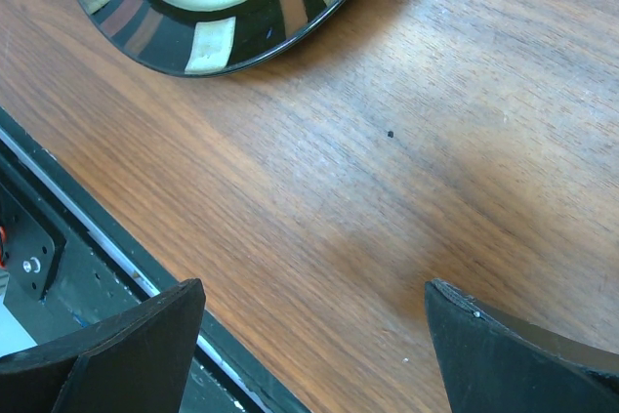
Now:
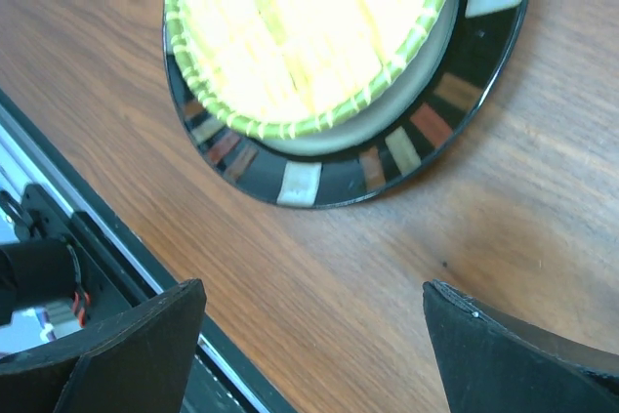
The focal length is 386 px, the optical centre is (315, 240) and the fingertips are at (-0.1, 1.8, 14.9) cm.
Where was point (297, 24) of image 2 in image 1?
out of view
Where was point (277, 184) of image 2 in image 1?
[186, 50]
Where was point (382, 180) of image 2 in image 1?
[304, 19]
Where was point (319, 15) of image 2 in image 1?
out of view
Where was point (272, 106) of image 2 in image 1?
out of view
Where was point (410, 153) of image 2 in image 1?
out of view
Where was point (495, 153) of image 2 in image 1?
out of view
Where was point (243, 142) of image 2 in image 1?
[145, 7]
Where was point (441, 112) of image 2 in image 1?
out of view
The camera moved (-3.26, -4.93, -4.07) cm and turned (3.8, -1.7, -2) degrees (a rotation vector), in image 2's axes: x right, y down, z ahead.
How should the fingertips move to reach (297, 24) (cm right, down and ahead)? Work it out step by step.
In image 1: out of view, so can't triangulate
Depth ≈ 21.3 cm
Right of the camera = (x − centre x) × depth / focal length = (297 − 315) × 21.3 / 386 = -1.0 cm
Down from the camera = (y − centre y) × depth / focal length = (24 − 240) × 21.3 / 386 = -11.9 cm
From the fingertips = (right, down, depth) − fingertips = (-1.0, -11.9, 21.3) − (-0.1, 1.8, 14.9) = (-0.9, -13.7, 6.4) cm
Is that point where the fingertips would close? no
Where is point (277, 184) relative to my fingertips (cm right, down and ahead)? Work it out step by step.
In image 1: (186, 50)
Lens distortion: small
With the camera's turn undone = (186, 50) rotated by (-3.8, 1.7, 2) degrees = (208, 78)
Shift in y = 78 − 184 = -106 px
Pixels from centre = 78 − 240 = -162 px
Depth = (focal length × move down − pixels from centre × move ahead) / shift = (386 × (-4.93) − (-162) × (-4.07)) / (-106) = (-1902.98 − 659.34) / (-106) = -2562.32 / (-106) = 24.2 cm
Right of the camera = (x − centre x) × depth / focal length = (277 − 315) × 24.2 / 386 = -2.4 cm
Down from the camera = (y − centre y) × depth / focal length = (184 − 240) × 24.2 / 386 = -3.5 cm
From the fingertips = (right, down, depth) − fingertips = (-2.4, -3.5, 24.2) − (-0.1, 1.8, 14.9) = (-2.3, -5.3, 9.3) cm
Is that point where the fingertips would close? no
